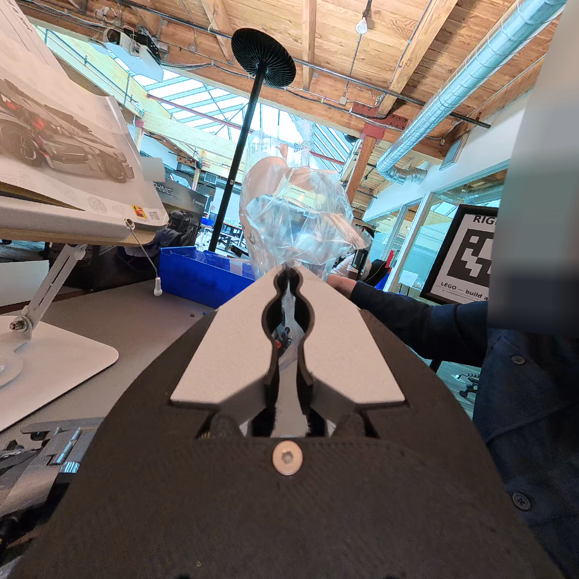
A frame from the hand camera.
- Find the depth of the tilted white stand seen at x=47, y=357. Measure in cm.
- approx. 27.9 cm
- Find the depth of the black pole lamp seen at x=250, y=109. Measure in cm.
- approx. 152.7 cm
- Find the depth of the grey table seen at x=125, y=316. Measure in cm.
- approx. 42.6 cm
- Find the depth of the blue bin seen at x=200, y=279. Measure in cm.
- approx. 58.0 cm
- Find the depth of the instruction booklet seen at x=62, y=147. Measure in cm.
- approx. 23.9 cm
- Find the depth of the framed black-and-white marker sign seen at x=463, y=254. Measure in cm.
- approx. 74.1 cm
